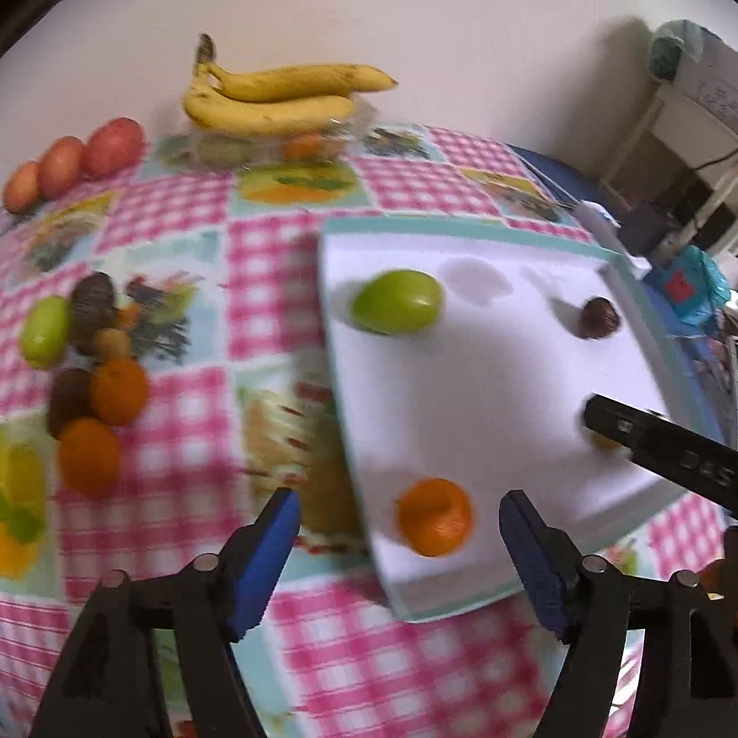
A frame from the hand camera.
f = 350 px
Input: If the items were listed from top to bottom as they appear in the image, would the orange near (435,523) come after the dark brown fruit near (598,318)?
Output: yes
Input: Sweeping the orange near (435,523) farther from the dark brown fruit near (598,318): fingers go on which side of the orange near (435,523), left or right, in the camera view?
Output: right
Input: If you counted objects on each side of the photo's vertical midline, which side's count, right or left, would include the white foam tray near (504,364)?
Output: right
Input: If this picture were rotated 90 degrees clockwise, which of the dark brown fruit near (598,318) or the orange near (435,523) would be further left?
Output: the orange
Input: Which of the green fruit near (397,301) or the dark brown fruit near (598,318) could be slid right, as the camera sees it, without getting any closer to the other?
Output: the dark brown fruit
